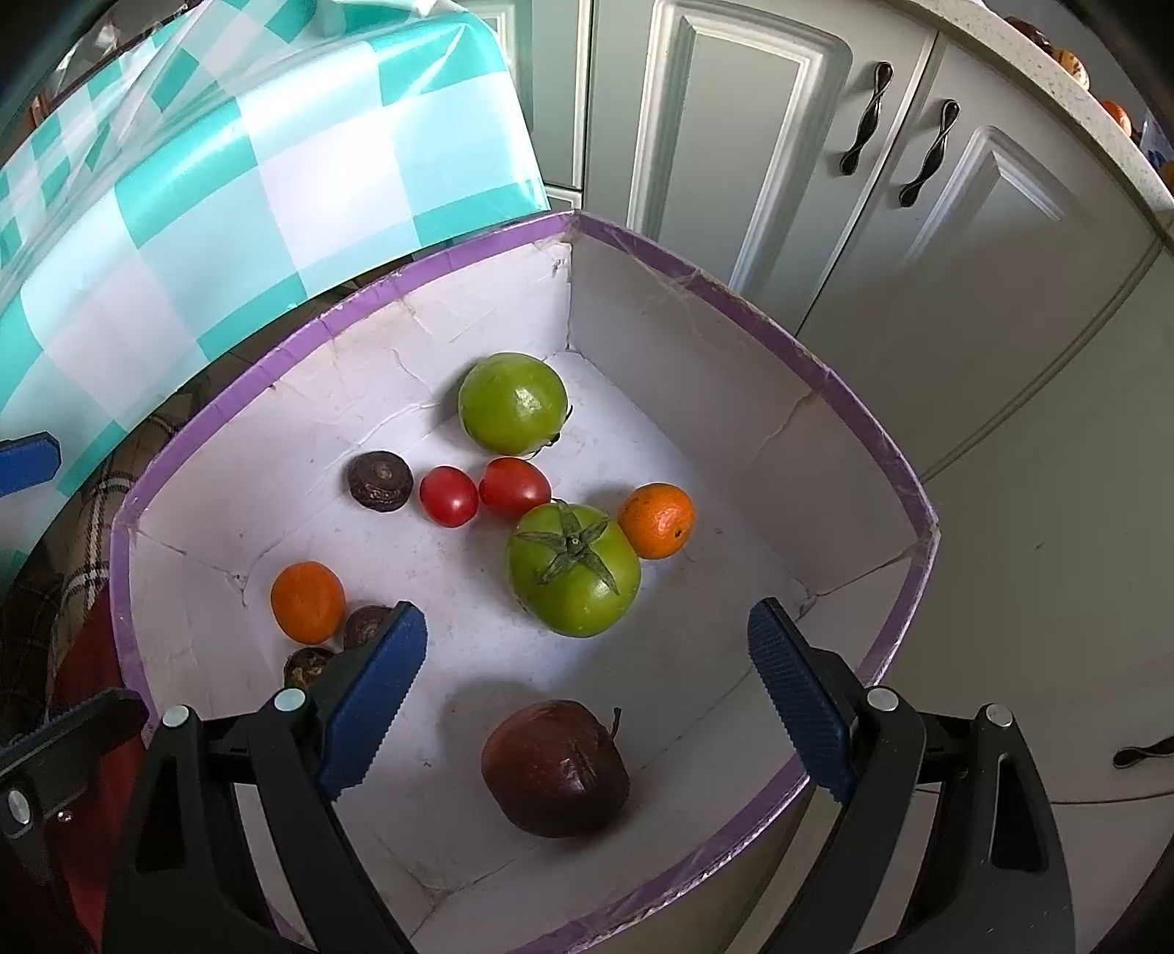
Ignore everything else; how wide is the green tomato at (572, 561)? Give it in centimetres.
6.0 centimetres
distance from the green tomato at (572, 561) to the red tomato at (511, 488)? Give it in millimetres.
59 millimetres
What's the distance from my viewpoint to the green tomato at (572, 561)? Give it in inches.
7.1 inches
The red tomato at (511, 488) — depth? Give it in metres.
0.222 metres
